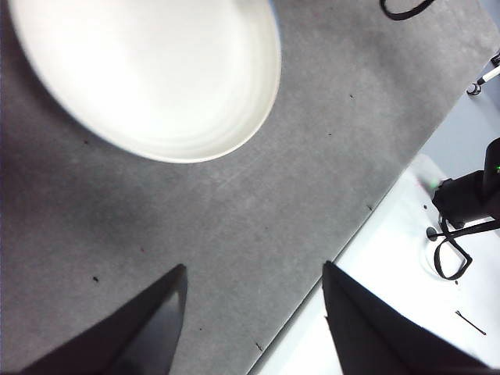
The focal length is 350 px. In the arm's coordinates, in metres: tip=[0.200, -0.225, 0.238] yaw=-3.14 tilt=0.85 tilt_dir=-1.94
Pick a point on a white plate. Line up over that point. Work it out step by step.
White plate: at (148, 70)
Where the gripper would land: (161, 318)
Error right in the image ≈ -0.043 m
Error up in the image ≈ 0.209 m
Image right, in the arm's axes = (cos(yaw), sin(yaw)) = (cos(-3.14), sin(-3.14)) = (-1.000, -0.002)
Image up, in the arm's axes = (-sin(yaw), cos(yaw)) = (0.002, -1.000)
Move = error right · image right + error up · image up = -0.043 · (-1.000, -0.002) + 0.209 · (0.002, -1.000) = (0.043, -0.209) m
Goal = tip + move = (0.200, -0.225) + (0.043, -0.209) = (0.243, -0.434) m
Length of the move = √(0.043² + (-0.209)²) = 0.213 m
Lined up before moving (within 0.02 m)? 0.213 ≥ 0.02, so no
